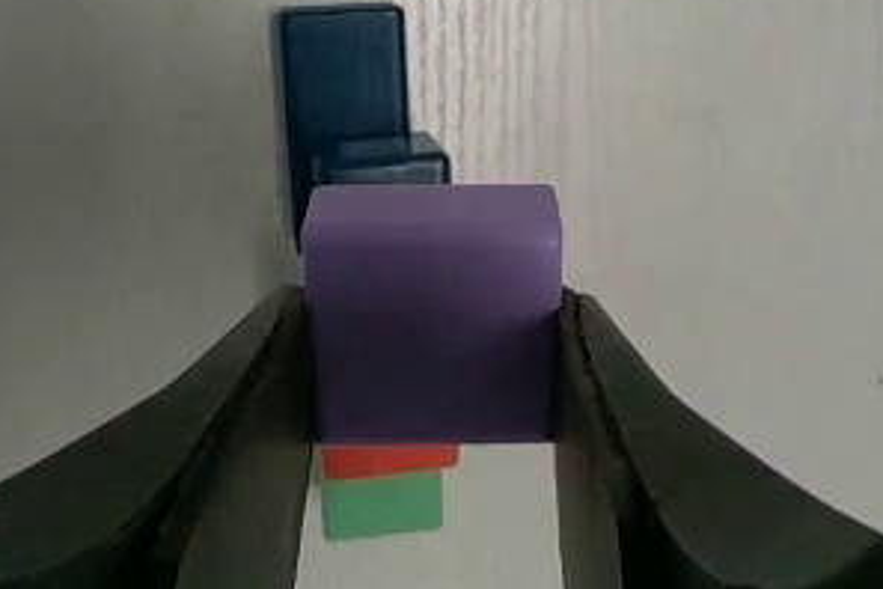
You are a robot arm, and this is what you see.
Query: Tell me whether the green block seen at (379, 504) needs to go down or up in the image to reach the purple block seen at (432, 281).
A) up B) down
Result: A) up
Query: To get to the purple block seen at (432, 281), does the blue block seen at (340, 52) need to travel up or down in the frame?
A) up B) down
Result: B) down
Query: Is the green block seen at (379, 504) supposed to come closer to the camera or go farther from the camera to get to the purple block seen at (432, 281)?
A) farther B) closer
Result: B) closer
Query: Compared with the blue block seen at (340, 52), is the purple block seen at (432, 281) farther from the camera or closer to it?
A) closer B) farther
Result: A) closer
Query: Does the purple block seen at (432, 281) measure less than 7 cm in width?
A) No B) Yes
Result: B) Yes
